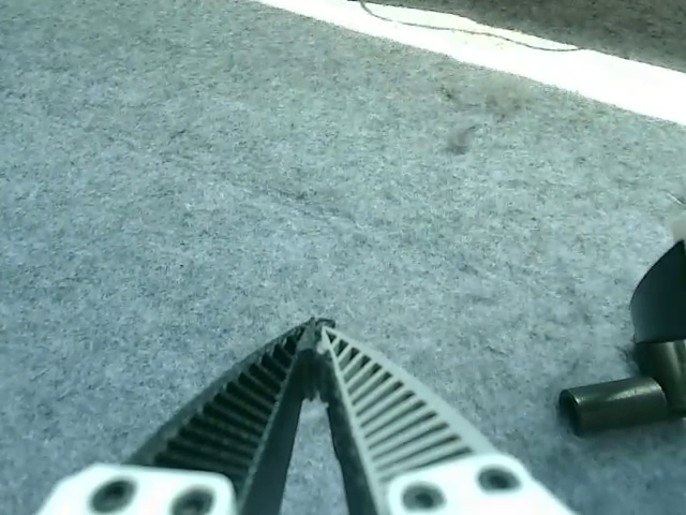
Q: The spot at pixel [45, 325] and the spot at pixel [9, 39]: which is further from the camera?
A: the spot at pixel [9, 39]
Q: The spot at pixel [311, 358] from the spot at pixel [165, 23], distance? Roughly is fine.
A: 316 mm
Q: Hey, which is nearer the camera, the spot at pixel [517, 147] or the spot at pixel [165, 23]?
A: the spot at pixel [517, 147]
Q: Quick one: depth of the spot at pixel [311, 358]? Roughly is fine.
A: 124 mm
